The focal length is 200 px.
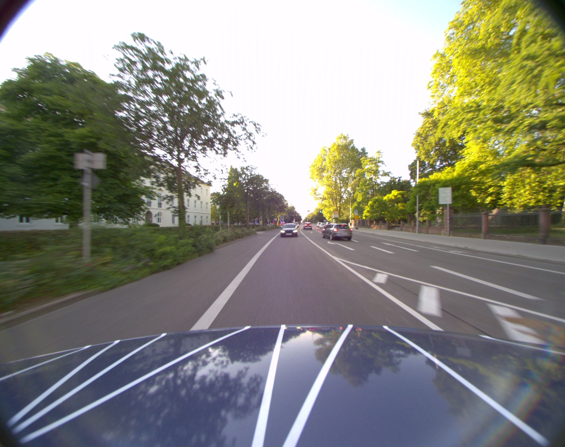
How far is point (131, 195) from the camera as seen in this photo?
49.7 ft

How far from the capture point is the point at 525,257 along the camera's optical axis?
8.88m

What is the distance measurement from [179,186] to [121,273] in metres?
5.77

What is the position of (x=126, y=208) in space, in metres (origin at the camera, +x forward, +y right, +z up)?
(14.50, -11.52, 1.24)

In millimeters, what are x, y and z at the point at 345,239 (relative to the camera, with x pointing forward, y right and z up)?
(15681, 4907, -1097)

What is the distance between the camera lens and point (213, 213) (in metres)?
69.3

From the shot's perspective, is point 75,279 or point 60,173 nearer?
point 75,279

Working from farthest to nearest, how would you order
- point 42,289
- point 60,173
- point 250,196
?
point 250,196 → point 60,173 → point 42,289

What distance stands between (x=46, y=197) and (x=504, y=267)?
21999 mm

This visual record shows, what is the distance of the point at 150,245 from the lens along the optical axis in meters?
7.77

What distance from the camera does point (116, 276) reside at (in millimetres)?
5569

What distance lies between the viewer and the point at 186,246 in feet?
28.9

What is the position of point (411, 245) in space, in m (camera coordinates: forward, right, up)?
(14.50, 9.32, -1.42)

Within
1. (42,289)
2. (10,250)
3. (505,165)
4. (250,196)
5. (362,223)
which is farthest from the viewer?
(362,223)

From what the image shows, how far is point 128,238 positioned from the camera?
7.17m

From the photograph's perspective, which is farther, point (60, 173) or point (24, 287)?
point (60, 173)

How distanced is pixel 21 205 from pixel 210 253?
31.0 feet

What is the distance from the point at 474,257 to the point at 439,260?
8.82 feet

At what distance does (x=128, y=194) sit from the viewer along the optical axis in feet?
45.4

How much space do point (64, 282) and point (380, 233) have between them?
26.9 metres

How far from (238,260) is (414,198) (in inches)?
927

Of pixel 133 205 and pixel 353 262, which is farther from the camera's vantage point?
pixel 133 205

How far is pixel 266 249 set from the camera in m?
12.7
